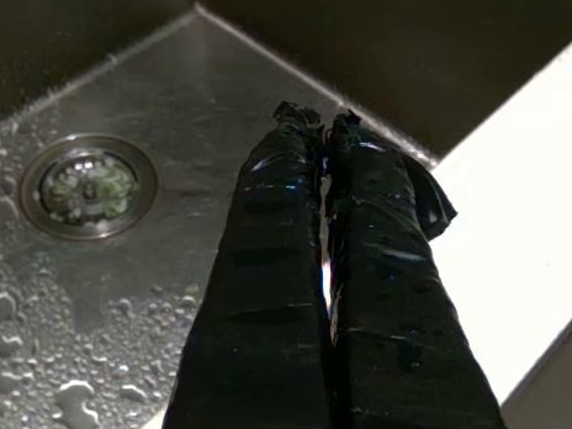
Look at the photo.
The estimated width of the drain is 11.4cm.
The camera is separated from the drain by 68.0cm.
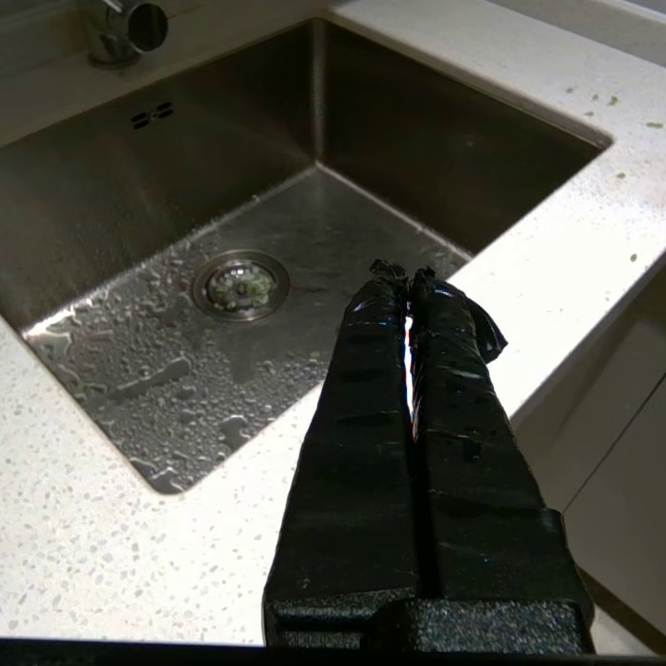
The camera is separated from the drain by 71.9cm.
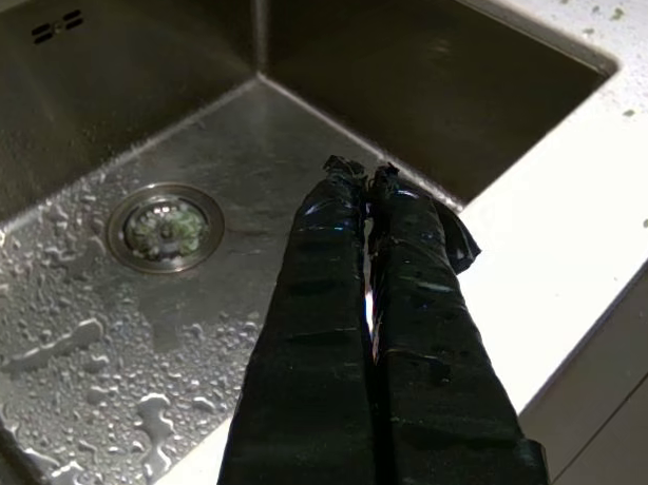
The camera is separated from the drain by 67.8cm.
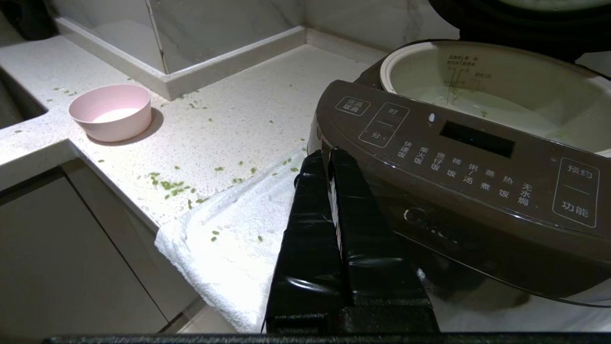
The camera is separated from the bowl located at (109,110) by 54.6cm.
